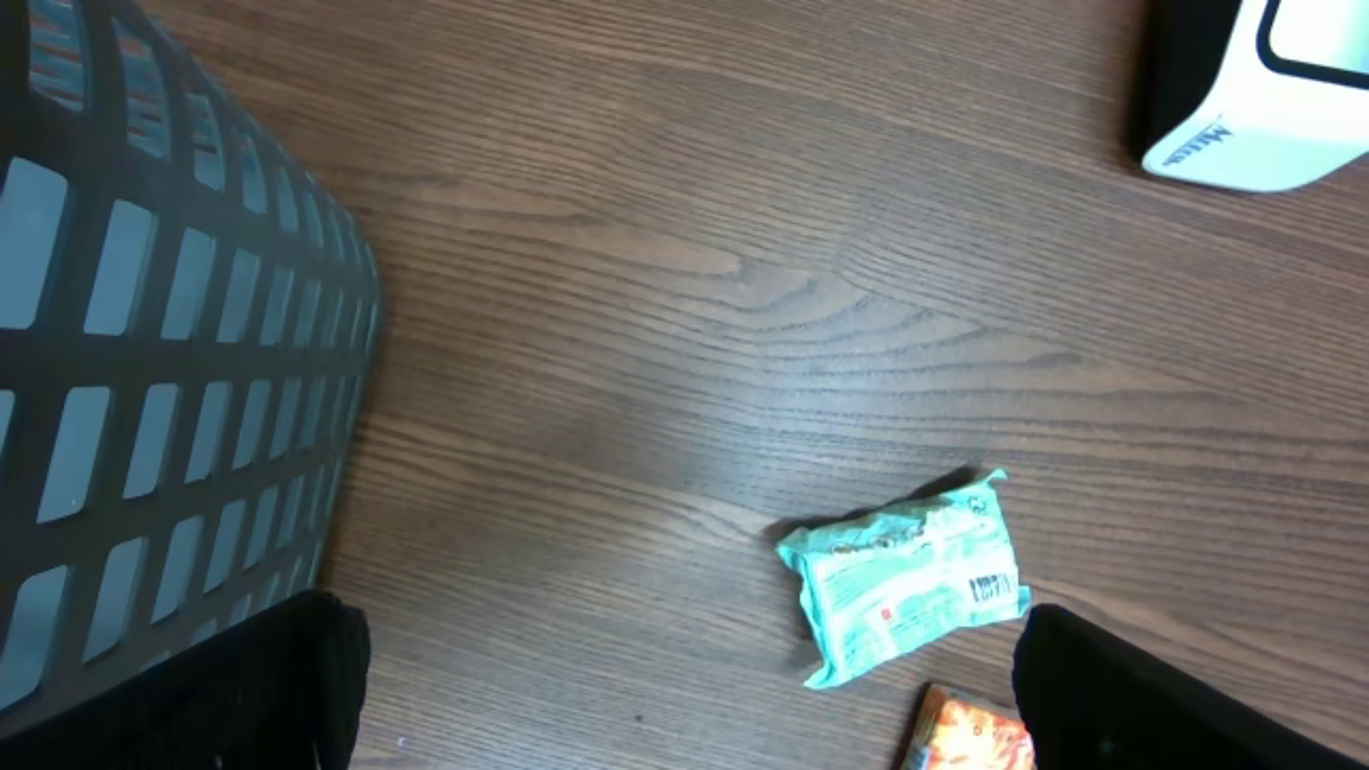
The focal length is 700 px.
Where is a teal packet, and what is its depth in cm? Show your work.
Position in the image: (910, 567)
Endpoints: (884, 508), (925, 643)
Size in the image = sqrt((925 - 884)^2 + (643 - 508)^2) = 141 px
True size ≈ 6.9 cm
Depth = focal length * true size / size in the image = 700 * 6.9 / 141 = 34.3 cm
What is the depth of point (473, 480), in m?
0.34
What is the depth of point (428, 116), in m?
0.34
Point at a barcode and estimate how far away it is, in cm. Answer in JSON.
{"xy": [991, 587], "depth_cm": 34.3}
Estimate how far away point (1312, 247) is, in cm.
37.8
